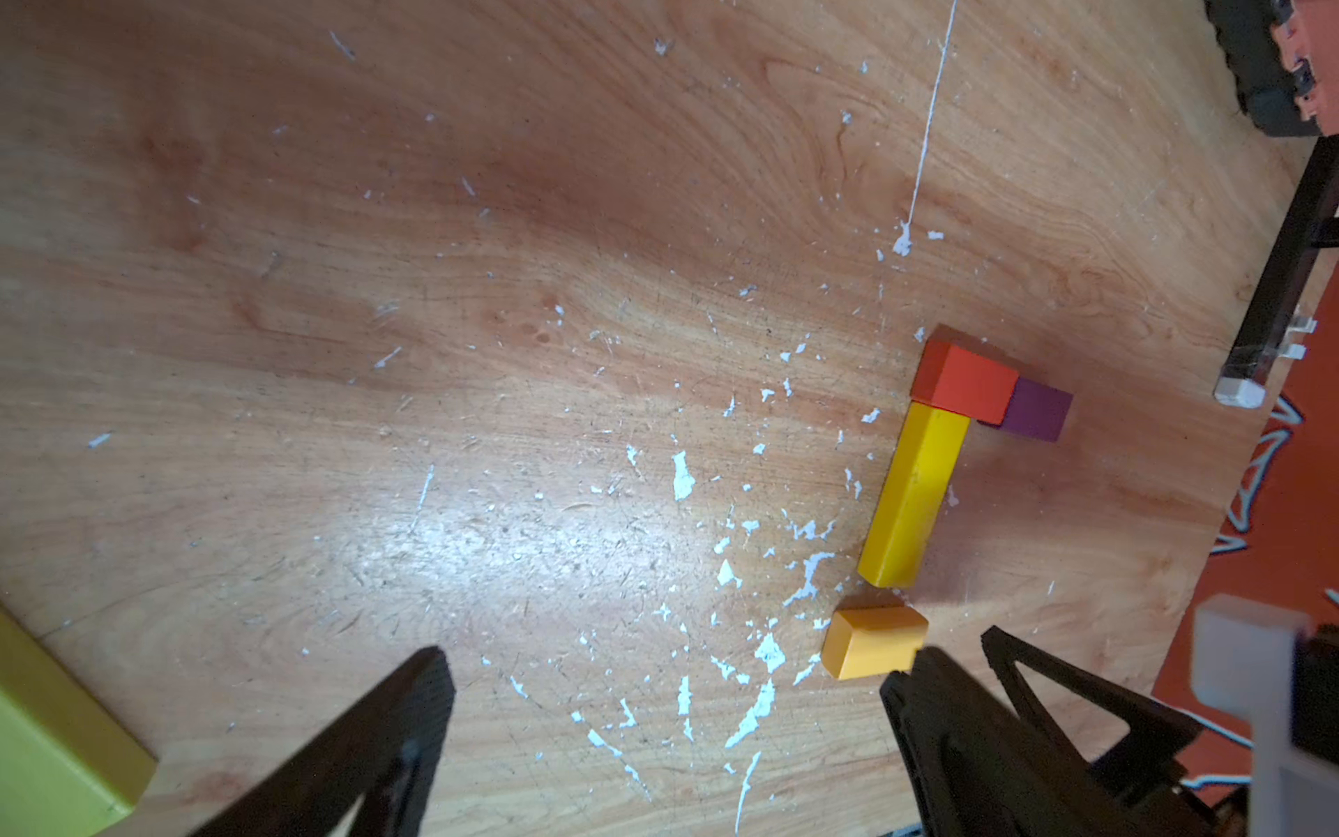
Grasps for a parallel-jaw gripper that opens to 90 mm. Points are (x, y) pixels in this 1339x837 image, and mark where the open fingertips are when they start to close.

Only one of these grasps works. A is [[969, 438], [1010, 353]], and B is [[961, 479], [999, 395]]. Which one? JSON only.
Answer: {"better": "A", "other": "finger_hits_object"}

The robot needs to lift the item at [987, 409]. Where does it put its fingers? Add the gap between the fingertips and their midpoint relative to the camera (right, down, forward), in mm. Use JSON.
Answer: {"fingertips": [[976, 444], [1014, 352]], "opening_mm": 51, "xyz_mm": [176, -4, 260]}

